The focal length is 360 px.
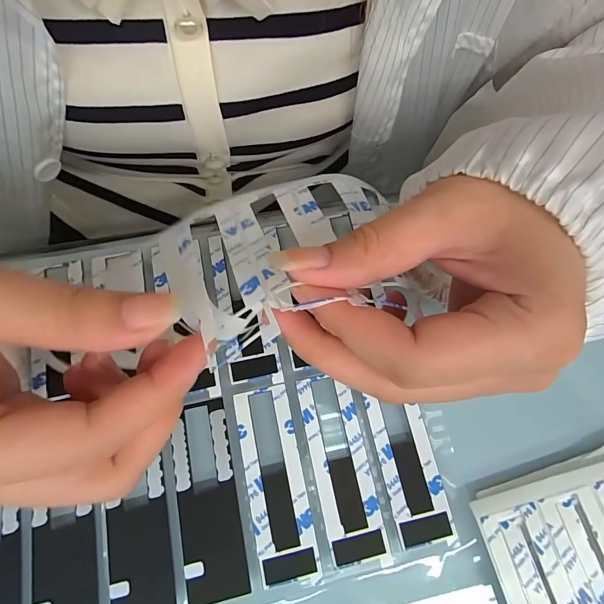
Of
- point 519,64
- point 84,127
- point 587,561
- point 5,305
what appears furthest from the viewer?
point 519,64

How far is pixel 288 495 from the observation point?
173 millimetres

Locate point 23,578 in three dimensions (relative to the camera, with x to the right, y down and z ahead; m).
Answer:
(-0.123, 0.123, 0.162)

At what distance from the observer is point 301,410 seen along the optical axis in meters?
0.18

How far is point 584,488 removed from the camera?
0.551ft

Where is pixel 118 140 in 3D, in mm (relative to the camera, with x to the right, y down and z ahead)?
(-113, -99, 232)

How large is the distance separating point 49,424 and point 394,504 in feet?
0.49

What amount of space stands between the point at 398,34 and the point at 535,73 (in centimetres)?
7.4

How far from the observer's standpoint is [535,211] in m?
0.11

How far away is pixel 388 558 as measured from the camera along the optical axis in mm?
164

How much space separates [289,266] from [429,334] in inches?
1.81

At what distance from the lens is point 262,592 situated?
0.523 ft

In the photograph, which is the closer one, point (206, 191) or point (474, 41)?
point (474, 41)

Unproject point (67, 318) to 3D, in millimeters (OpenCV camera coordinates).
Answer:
(-66, 5, 105)

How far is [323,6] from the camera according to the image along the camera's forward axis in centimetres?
19.0

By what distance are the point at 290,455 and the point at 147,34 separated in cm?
22.7

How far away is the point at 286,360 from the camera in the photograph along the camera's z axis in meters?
0.19

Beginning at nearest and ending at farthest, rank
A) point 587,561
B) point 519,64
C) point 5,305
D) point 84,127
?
point 5,305 < point 587,561 < point 84,127 < point 519,64

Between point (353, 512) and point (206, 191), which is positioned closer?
point (353, 512)

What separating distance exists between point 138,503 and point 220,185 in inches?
12.37

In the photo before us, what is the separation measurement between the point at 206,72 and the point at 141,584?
1.383 feet

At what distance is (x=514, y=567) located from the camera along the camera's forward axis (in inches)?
6.23

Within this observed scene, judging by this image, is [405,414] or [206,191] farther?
[206,191]
